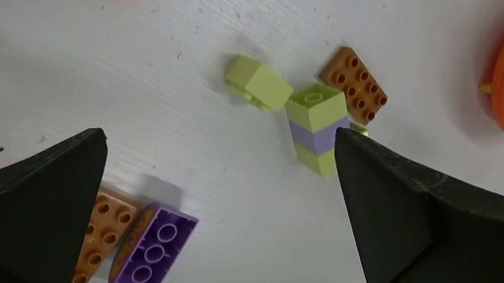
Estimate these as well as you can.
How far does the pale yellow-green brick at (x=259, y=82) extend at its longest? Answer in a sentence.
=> It's about 1.8 inches long.
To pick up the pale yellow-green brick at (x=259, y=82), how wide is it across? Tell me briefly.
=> 0.9 inches wide.
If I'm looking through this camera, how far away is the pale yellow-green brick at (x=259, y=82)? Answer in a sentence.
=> The camera is 9.4 inches from the pale yellow-green brick at (x=259, y=82).
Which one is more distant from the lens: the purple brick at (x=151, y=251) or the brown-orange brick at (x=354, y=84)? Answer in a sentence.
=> The brown-orange brick sits farther back.
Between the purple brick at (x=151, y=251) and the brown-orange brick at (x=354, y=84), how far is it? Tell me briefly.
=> Somewhere around 7.5 inches.
